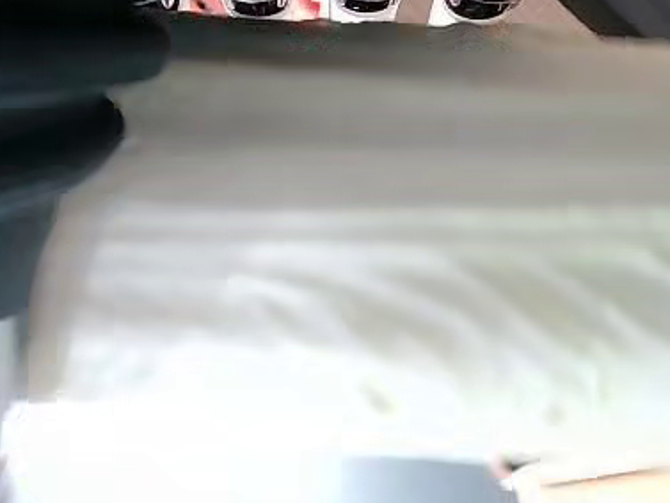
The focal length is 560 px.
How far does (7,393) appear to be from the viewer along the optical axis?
0.069m

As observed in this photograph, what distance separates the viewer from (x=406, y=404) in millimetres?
90

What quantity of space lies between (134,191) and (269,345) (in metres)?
0.028

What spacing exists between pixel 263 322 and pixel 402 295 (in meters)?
0.020

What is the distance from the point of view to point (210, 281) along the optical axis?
79 millimetres

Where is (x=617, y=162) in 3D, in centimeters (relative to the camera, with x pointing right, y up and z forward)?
(4.0, 1.3, 8.2)

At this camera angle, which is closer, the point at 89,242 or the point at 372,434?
the point at 89,242

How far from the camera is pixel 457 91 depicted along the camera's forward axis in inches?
3.46

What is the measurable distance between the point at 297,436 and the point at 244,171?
4.3 cm

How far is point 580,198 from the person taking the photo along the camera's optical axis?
0.081m

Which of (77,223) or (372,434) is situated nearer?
(77,223)

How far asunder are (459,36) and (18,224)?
0.243 ft

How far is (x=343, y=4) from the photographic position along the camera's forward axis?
11.1 centimetres

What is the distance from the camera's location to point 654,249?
0.078 metres

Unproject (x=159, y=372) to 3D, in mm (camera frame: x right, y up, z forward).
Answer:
(-25, -17, 80)

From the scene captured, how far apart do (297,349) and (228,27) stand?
0.050 m

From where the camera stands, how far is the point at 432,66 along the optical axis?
0.090m

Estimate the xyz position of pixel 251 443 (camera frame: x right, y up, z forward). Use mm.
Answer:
(-13, -30, 87)

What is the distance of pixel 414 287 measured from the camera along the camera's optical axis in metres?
0.080

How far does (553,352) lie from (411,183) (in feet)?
0.112
